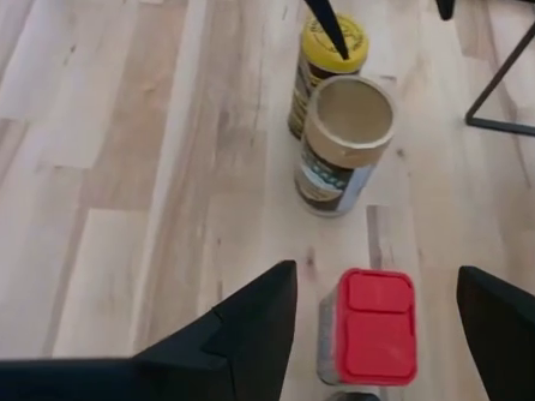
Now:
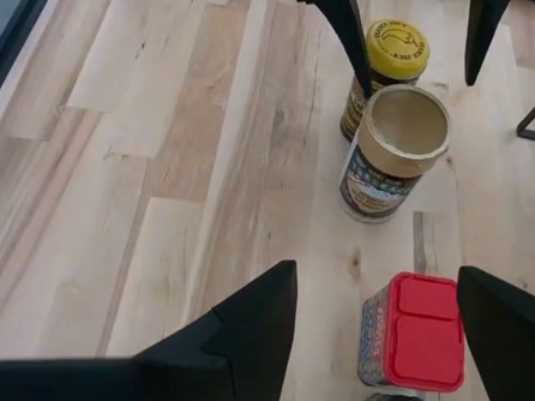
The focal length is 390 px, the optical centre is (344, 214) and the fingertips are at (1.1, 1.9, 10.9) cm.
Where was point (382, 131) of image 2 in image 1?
[327, 123]
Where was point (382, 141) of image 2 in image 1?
[328, 133]
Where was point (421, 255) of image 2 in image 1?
[376, 249]
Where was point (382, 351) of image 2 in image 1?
[335, 349]
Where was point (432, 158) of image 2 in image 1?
[379, 146]
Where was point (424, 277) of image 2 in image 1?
[373, 272]
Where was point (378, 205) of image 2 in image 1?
[332, 200]
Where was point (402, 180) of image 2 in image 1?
[353, 172]
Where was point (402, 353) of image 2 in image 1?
[353, 350]
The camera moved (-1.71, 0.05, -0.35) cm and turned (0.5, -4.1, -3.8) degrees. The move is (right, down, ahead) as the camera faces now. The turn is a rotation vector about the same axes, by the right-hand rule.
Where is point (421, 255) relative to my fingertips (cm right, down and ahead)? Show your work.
Match in image 1: (376, 249)
Lens distortion: small
With the camera's turn undone = (376, 249) rotated by (-0.5, 4.1, 3.8) degrees = (402, 256)
Disparity in x = 402 - 421 = -19 px
Pixels from centre = 402 - 344 = 58 px
Depth = (focal length * move right - pixels from centre * move ahead) / disparity = (390 * (-1.71) - 58 * (-0.35)) / (-19) = (-666.9 - (-20.3)) / (-19) = -646.6 / (-19) = 34.0 cm
Right of the camera = (x - centre x) * depth / focal length = (421 - 344) * 34.0 / 390 = 6.7 cm
Down from the camera = (y - centre y) * depth / focal length = (255 - 214) * 34.0 / 390 = 3.6 cm
Offset = (right, down, depth) - fingertips = (6.7, 3.6, 34.0) - (1.1, 1.9, 10.9) = (5.6, 1.7, 23.1) cm
Between the fingers? no
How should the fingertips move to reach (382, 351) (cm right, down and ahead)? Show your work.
Match in image 1: (335, 349)
Lens distortion: small
With the camera's turn undone = (335, 349) rotated by (-0.5, 4.1, 3.8) degrees = (354, 353)
Disparity in x = 354 - 382 = -28 px
Pixels from centre = 354 - 344 = 10 px
Depth = (focal length * move right - pixels from centre * move ahead) / disparity = (390 * (-1.71) - 10 * (-0.35)) / (-28) = (-666.9 - (-3.5)) / (-28) = -663.4 / (-28) = 23.7 cm
Right of the camera = (x - centre x) * depth / focal length = (382 - 344) * 23.7 / 390 = 2.3 cm
Down from the camera = (y - centre y) * depth / focal length = (351 - 214) * 23.7 / 390 = 8.3 cm
Offset = (right, down, depth) - fingertips = (2.3, 8.3, 23.7) - (1.1, 1.9, 10.9) = (1.2, 6.4, 12.8) cm
Between the fingers? no
